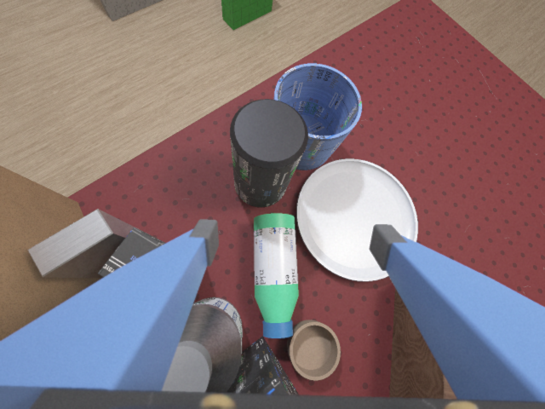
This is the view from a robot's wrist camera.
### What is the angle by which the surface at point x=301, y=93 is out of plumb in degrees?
about 3 deg

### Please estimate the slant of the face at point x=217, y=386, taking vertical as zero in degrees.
about 34 deg

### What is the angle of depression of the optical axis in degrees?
about 72 deg

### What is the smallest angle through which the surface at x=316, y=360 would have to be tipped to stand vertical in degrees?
about 90 deg

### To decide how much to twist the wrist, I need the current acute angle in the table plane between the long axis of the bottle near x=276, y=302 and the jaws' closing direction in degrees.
about 87 deg

